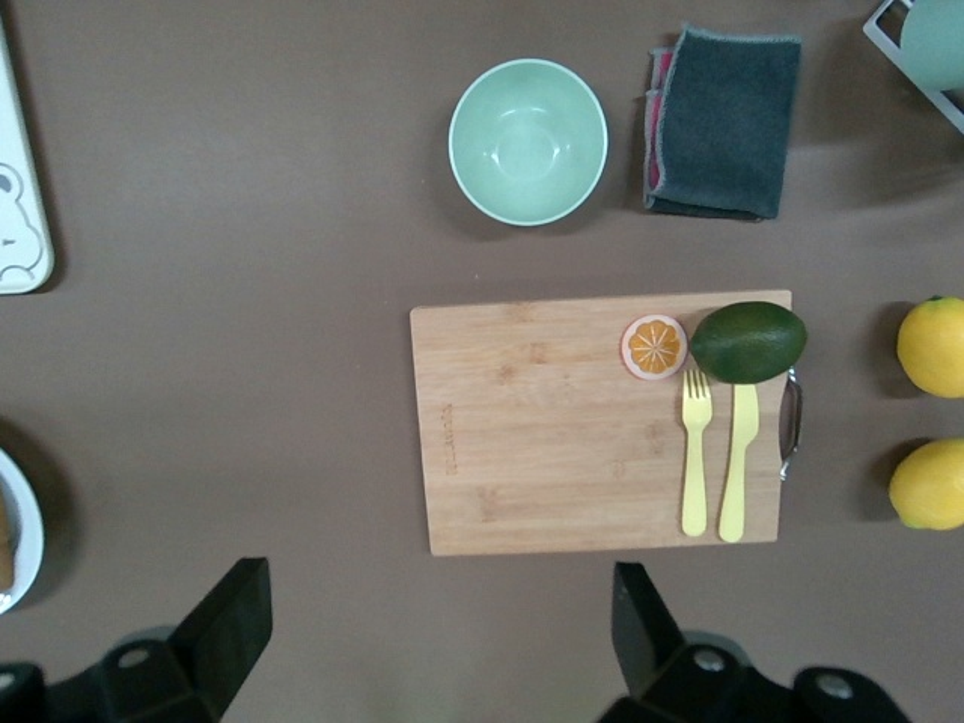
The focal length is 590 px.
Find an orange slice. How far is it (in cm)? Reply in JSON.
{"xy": [654, 345], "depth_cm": 50.2}
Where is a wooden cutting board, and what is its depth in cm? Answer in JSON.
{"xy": [553, 451], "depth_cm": 53.0}
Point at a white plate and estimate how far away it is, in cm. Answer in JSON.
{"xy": [21, 505], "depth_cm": 54.1}
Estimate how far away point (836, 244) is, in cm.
49.7
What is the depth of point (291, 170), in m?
0.498
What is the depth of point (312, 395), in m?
0.540
